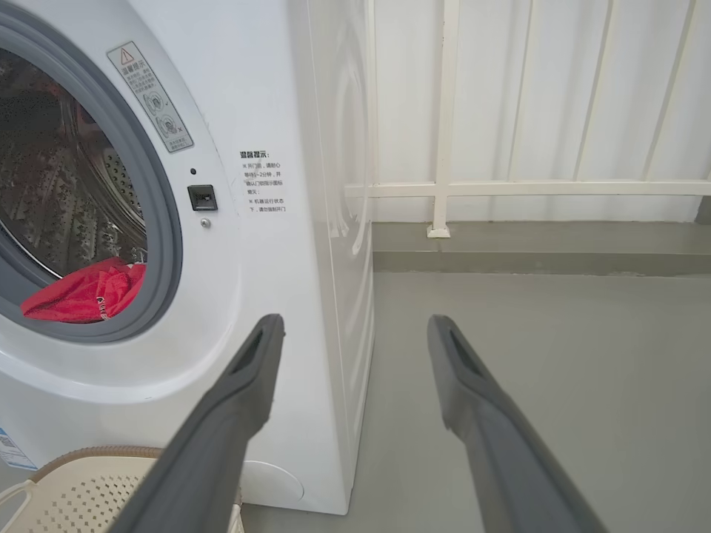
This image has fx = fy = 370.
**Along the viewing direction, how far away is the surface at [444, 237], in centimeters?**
Roughly 124.2 cm.

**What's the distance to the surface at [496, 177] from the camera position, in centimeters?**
The camera is 126.4 cm from the surface at [496, 177].

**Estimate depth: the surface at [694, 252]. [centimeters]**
Roughly 105.3 cm.

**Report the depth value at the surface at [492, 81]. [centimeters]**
Roughly 115.9 cm from the viewpoint.

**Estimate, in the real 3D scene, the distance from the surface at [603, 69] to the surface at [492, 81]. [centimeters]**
I get 29.6 cm.

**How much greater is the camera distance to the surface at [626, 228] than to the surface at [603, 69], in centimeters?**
About 18.6 cm further away.

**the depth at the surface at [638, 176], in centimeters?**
I'd estimate 119.5 cm.

